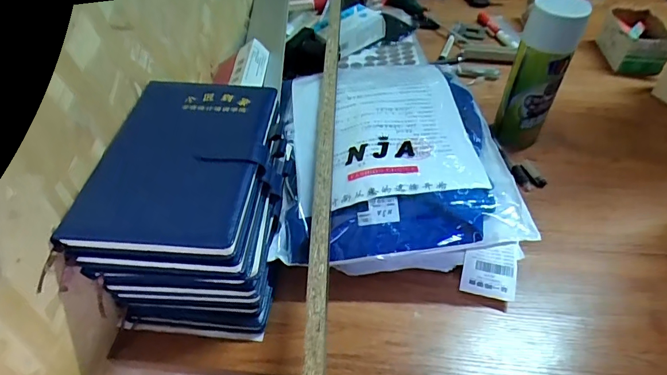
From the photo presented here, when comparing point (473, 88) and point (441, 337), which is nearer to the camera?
point (441, 337)

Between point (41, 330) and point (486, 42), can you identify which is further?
point (486, 42)

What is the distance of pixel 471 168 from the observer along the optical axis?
1.549 feet

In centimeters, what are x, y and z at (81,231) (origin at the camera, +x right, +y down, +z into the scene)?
(-19.7, 3.4, 34.6)

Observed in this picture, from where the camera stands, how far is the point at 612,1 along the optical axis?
94.3 centimetres

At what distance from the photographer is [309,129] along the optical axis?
0.546m

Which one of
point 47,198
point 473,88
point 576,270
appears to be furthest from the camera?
point 473,88

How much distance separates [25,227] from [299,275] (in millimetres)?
256

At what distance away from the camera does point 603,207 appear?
0.566 meters

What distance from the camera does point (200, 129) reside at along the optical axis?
41.8 centimetres

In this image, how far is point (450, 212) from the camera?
0.446 meters

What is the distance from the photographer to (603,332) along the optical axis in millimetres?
453

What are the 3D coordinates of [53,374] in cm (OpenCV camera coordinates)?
(-22.7, 15.2, 36.0)

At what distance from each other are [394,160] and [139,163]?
26.0 centimetres

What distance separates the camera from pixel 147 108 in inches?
17.64

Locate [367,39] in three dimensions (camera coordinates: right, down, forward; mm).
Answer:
(58, -255, 766)

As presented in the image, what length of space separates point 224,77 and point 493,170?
1.287ft

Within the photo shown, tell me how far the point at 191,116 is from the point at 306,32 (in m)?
0.371

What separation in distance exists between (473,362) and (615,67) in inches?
24.60

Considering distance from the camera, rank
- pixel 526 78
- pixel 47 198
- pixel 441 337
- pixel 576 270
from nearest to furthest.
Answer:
pixel 47 198
pixel 441 337
pixel 576 270
pixel 526 78

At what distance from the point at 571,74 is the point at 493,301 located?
17.25 inches

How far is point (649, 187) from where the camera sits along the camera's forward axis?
587mm

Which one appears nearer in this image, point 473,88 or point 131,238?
point 131,238
